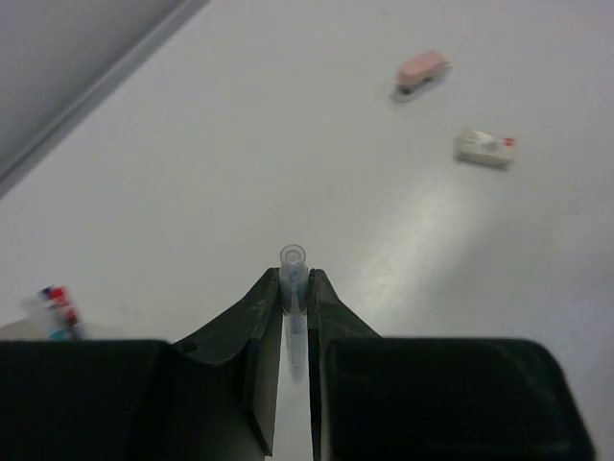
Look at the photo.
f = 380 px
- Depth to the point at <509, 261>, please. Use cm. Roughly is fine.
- 36cm
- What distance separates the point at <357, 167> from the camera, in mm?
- 407mm
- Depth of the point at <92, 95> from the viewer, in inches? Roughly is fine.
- 19in
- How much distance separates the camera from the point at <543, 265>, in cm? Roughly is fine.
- 36cm
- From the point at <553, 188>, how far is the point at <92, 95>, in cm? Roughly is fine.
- 56cm
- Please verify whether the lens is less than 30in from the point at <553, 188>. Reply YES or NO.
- YES
